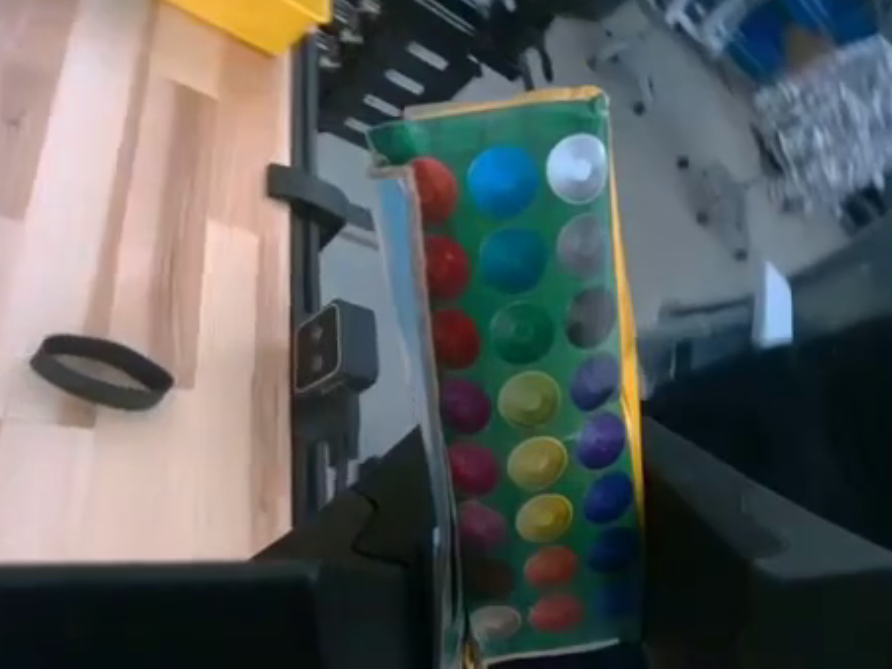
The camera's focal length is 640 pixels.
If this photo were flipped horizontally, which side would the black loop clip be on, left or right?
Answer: right
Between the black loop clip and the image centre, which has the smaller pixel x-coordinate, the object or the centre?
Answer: the object
